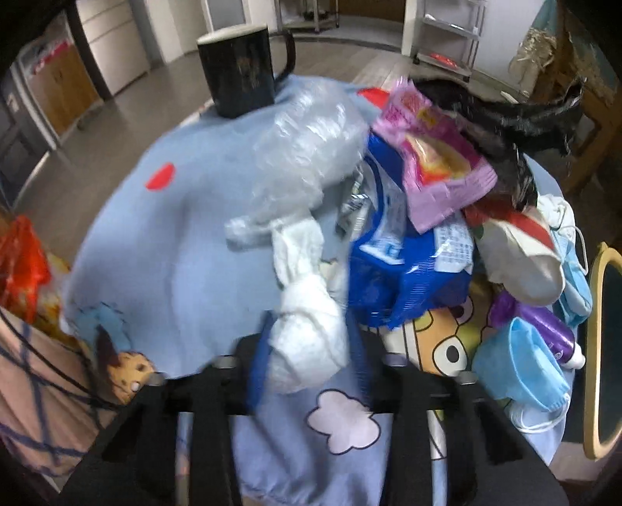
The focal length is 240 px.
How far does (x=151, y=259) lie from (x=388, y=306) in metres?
0.17

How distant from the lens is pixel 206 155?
209 millimetres

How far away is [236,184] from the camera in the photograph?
189mm

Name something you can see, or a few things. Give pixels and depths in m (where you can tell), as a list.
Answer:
- black mug [241, 74]: 0.190 m
- purple bottle [544, 323]
- white tissue wad [299, 265]: 0.138 m
- clear plastic bag [311, 144]
- cloth [175, 241]: 0.167 m

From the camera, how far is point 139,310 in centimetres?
14.1

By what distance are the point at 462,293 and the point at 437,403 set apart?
0.07 metres

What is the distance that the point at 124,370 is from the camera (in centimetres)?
11.3

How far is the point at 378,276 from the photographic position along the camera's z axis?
108 mm

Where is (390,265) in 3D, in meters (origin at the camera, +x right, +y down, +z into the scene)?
(0.036, 0.004, 0.104)

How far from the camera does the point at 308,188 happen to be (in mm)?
139

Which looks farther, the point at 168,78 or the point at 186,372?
the point at 168,78

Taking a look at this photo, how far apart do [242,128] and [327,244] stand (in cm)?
16.9

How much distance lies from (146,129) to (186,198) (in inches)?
37.58

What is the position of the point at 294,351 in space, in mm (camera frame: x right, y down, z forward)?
(-7, 39, 94)

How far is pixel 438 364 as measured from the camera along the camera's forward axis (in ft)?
0.39

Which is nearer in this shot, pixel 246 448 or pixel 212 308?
pixel 246 448

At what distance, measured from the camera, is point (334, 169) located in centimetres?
13.7

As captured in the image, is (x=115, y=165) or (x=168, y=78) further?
(x=168, y=78)
